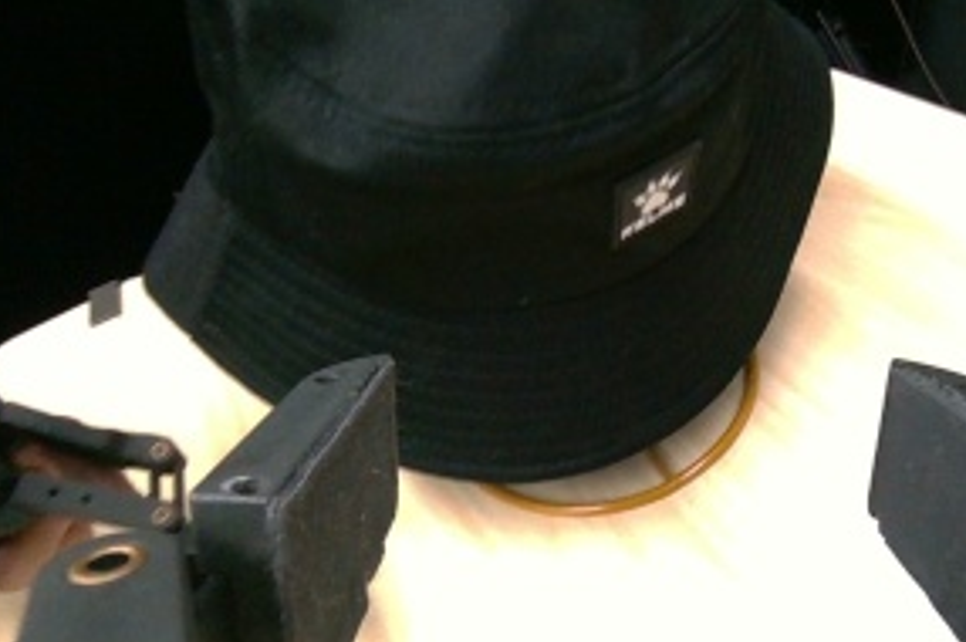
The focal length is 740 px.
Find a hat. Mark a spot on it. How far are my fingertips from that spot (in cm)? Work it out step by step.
Where the fingertips would meet: at (621, 390), depth ≈ 11.2 cm
Hat: at (498, 197), depth ≈ 19.5 cm
Ahead = object depth - fingertip depth = 19.5 - 11.2 = 8.3 cm
Right of the fingertips ≈ -2.6 cm
Down from the fingertips ≈ -4.6 cm
Straight-line distance = √(ahead² + right² + down²) = √(8.3² + (-2.6)² + (-4.6)²) = 9.8 cm
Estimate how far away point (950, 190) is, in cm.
40.9
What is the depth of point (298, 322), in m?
0.268
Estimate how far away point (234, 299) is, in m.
0.274
